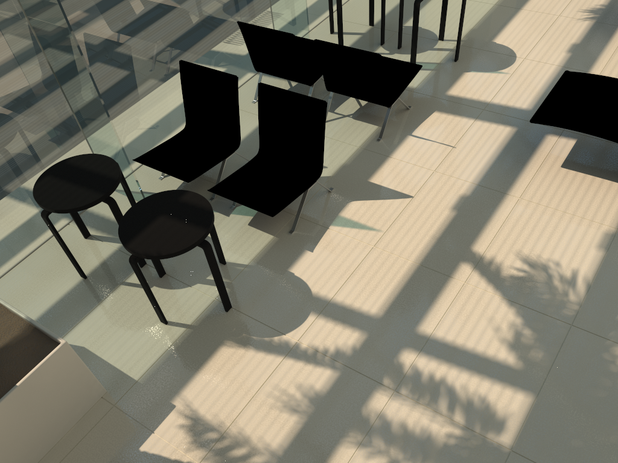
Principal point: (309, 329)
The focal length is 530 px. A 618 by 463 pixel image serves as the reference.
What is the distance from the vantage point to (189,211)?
3.76 meters

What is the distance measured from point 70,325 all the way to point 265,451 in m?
2.01

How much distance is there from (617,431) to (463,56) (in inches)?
187

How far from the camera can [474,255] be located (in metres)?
4.29

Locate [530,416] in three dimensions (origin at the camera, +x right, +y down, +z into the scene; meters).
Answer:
(1.44, 0.57, 3.43)

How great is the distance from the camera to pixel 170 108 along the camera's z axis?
17.9 ft

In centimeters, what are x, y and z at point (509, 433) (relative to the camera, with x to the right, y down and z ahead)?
(128, 67, 337)

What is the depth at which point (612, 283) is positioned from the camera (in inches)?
157

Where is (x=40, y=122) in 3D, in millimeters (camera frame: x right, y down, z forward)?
(-2229, -1719, 4371)

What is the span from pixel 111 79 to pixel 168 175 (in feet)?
3.17

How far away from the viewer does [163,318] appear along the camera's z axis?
161 inches

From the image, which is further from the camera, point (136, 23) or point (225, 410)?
point (136, 23)

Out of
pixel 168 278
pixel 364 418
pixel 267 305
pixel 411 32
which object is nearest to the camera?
pixel 364 418

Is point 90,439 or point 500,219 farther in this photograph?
point 500,219

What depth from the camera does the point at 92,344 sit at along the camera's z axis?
4.11 m

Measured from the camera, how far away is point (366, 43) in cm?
651

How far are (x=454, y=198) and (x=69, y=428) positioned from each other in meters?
3.66

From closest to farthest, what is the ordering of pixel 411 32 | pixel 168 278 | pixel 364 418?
pixel 364 418 → pixel 168 278 → pixel 411 32

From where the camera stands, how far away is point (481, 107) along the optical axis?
5.50m

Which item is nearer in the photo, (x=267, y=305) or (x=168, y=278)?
(x=267, y=305)

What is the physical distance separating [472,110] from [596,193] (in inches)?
64.1

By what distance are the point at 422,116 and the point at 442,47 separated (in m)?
1.44

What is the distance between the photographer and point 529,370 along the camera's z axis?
143 inches
